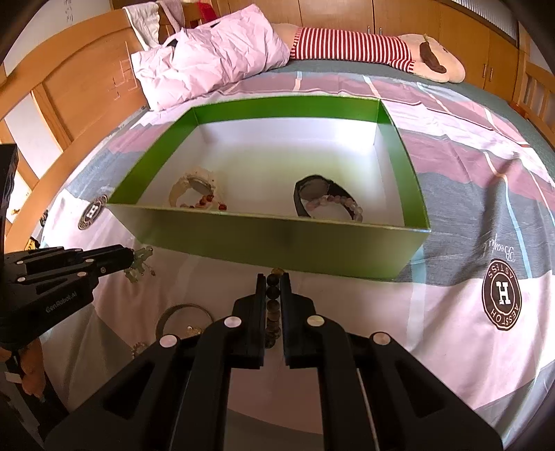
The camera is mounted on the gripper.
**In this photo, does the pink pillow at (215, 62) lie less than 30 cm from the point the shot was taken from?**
no

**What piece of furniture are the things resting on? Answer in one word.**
Bed

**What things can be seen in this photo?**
A box with some bracelets or hair accessories in it, more small accessories on the bedding, a pillow, a striped plush item, a wooden bed frame and a black gripper.

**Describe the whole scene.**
An open green box with a white interior sits on a bed with patterned bedding, holding a few bracelets or hair accessories, and more small items lie in front of it. A black gripper reaches in from the bottom of the view, with a second one at the left near a small, shiny item. Behind the box are a pale pink pillow and a red and white striped plush item, with wooden cabinets in the background.

